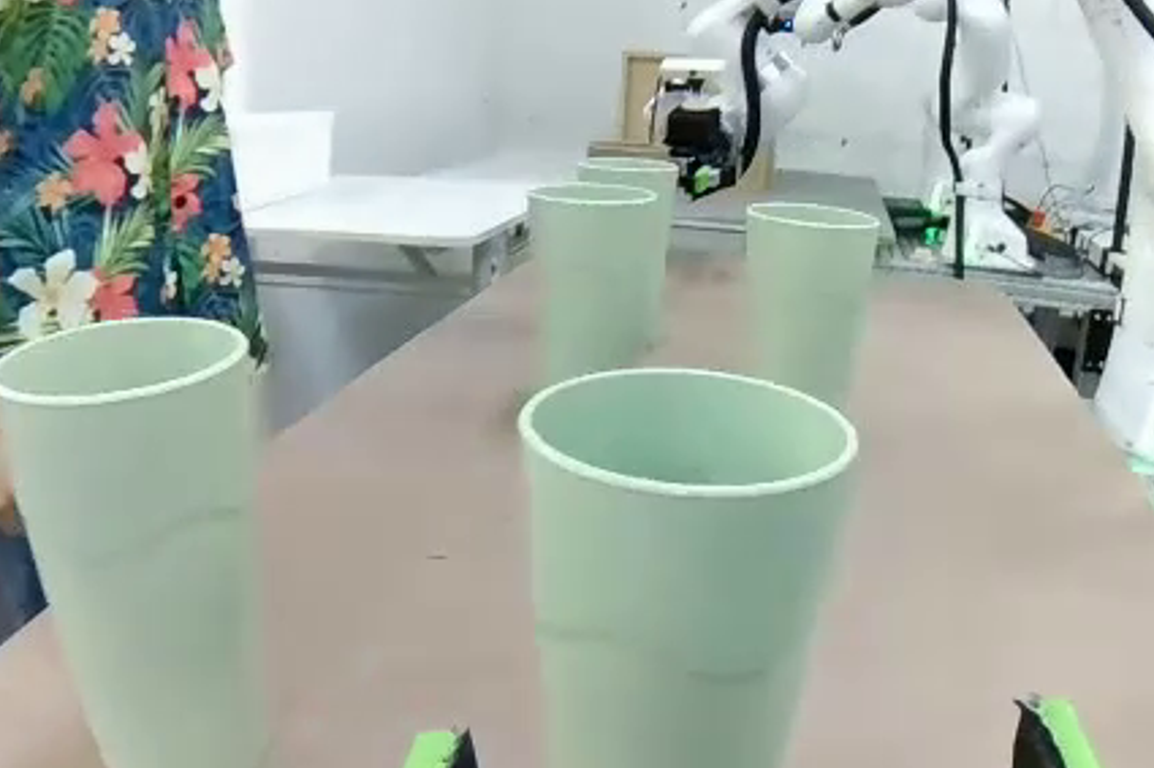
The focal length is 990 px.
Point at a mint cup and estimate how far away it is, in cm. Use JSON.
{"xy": [682, 633], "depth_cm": 23.8}
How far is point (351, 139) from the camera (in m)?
2.57
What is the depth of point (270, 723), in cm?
36.0
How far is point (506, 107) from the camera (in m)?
3.81
